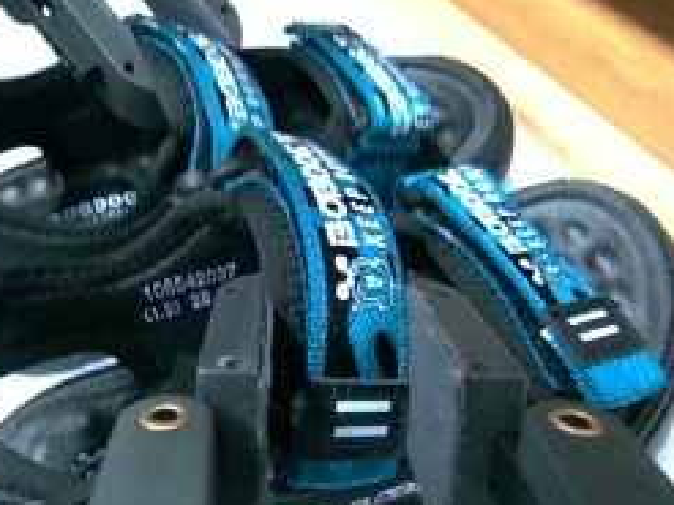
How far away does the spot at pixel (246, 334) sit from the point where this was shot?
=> Estimated at 3.0 in.
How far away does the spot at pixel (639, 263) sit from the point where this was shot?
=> Estimated at 6.1 in.
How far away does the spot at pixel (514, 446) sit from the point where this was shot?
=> Estimated at 2.7 in.
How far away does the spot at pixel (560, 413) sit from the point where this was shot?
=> Estimated at 2.7 in.
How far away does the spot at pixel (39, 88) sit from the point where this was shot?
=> Estimated at 6.3 in.
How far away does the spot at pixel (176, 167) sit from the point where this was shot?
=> Estimated at 5.1 in.
